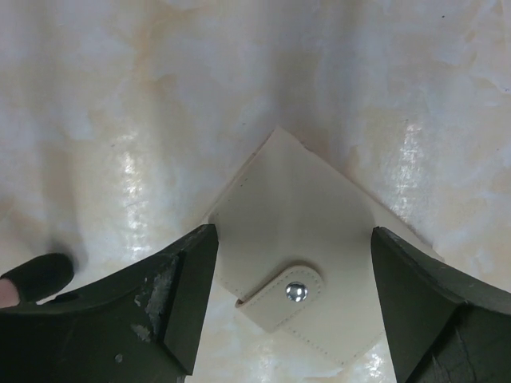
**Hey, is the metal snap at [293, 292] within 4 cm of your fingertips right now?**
Yes.

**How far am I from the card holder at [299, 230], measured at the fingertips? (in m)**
0.005 m.

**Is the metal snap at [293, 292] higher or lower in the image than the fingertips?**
Lower.

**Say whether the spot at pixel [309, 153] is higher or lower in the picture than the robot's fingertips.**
Higher.

